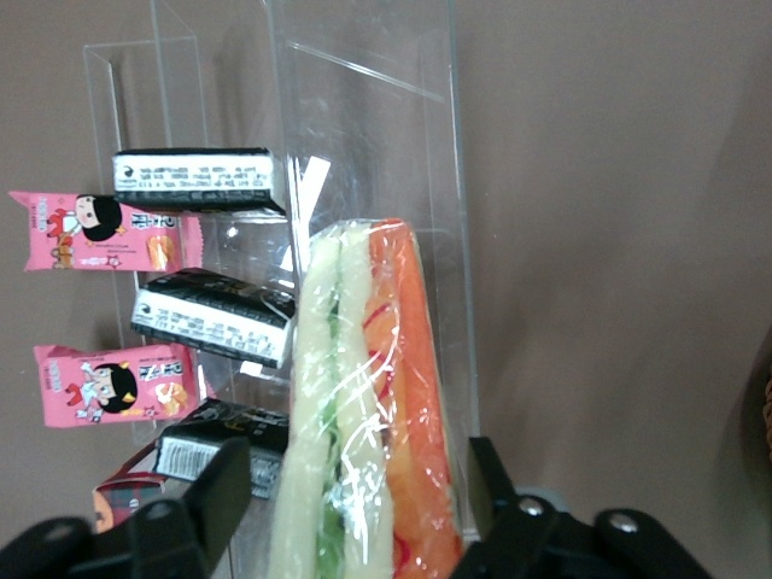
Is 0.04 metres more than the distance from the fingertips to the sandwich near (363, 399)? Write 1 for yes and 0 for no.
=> 1
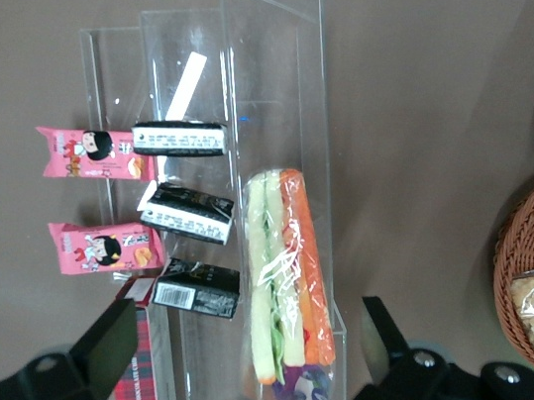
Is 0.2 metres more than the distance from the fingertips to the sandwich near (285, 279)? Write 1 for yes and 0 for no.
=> 1
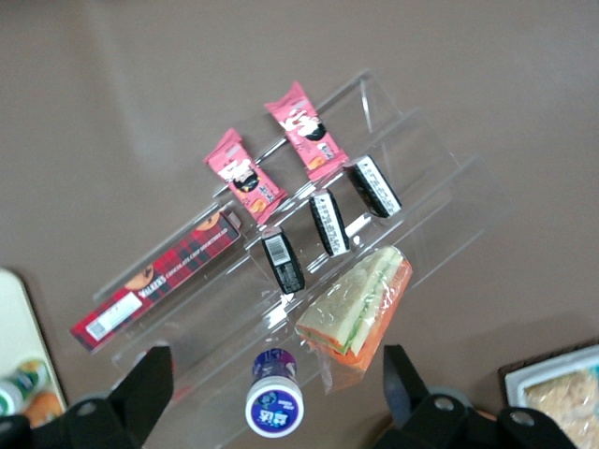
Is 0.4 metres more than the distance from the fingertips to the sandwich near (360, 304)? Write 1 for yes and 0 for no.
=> 1
